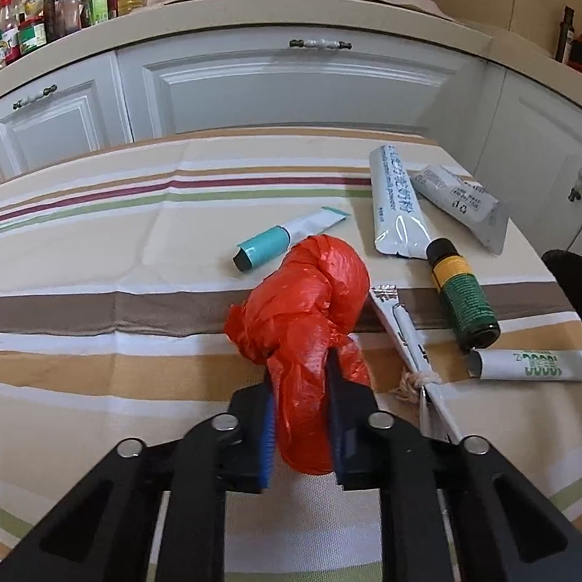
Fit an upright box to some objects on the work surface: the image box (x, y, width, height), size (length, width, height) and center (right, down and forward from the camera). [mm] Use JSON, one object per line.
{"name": "green bottle", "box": [426, 238, 75, 113], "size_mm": [70, 21, 22], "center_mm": [88, 3, 155]}

